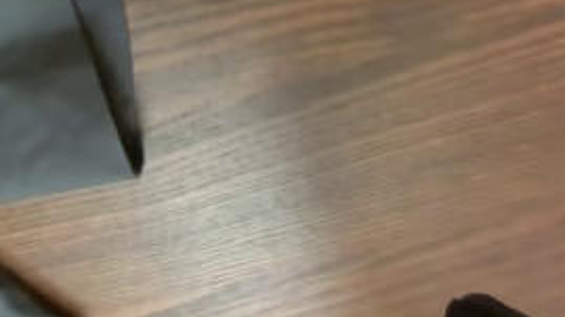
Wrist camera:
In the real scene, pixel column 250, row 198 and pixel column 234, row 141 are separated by 2.8 cm, point to point.
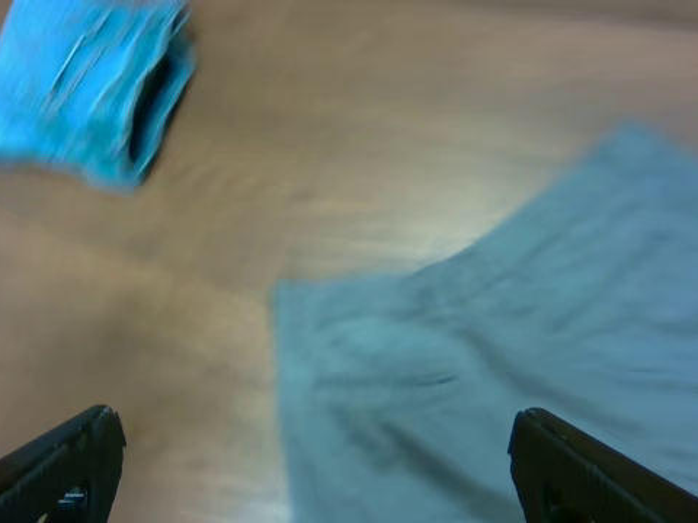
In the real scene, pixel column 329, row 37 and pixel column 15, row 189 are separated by 42.0 cm, point to point.
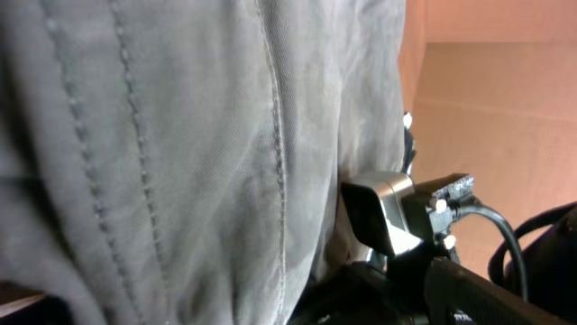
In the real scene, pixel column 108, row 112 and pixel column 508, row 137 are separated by 99.0 cm, point to point.
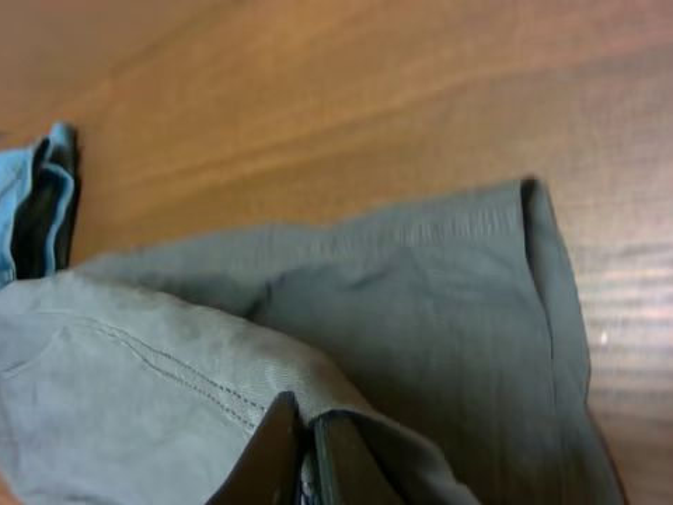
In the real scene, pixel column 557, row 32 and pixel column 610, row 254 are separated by 12.1 cm, point to point.
